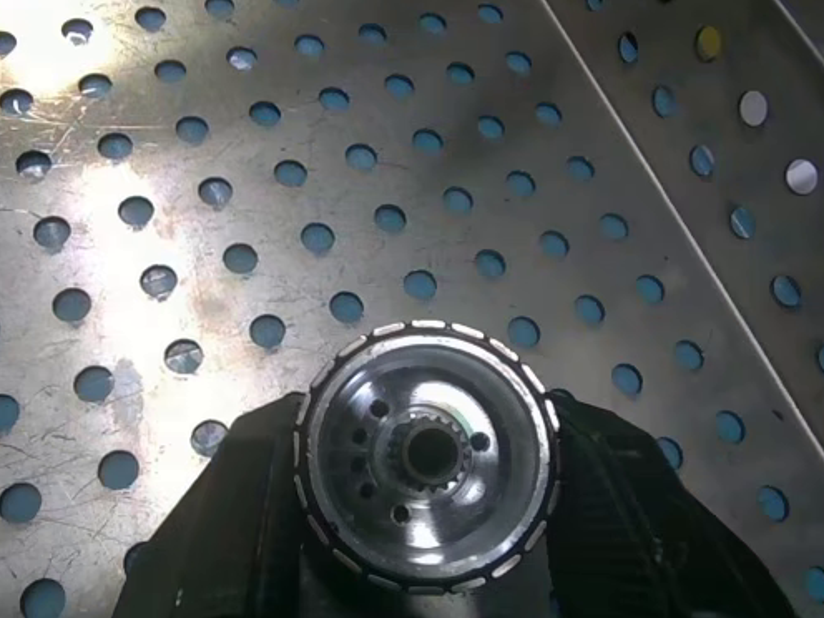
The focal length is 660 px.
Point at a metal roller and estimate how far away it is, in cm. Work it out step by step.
Position in the image: (424, 454)
Endpoints: (426, 321), (426, 592)
Size in the image = 592 - 321 = 271 px
True size: about 3.9 cm
Distance = focal length * true size / size in the image = 660 * 3.9 / 271 = 9.5 cm
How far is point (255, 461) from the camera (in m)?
0.090
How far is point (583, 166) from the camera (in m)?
0.134
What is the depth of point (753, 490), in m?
0.114
